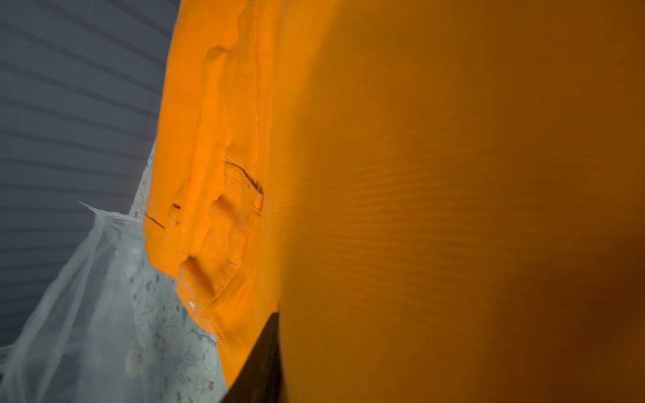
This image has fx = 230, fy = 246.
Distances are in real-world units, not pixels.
The segment joining the spot at pixel (137, 290) and the spot at pixel (192, 107) has a length of 20.0 in.
As far as I can tell, the spot at pixel (137, 290) is 19.8 in from the camera.
The spot at pixel (110, 210) appears at a camera distance of 23.2 in.
Comparing the spot at pixel (62, 24) and the spot at pixel (220, 82), the smaller distance from the camera belongs to the spot at pixel (220, 82).
Relative to the camera, the spot at pixel (179, 65) sits at a depth of 7.2 in.
Between the spot at pixel (218, 38) and the spot at pixel (179, 65), the distance is 1.8 in.
The spot at pixel (218, 38) has a depth from the camera of 6.4 in.
Taking depth into account, the spot at pixel (62, 24) and the spot at pixel (220, 82) are 18.0 in apart.
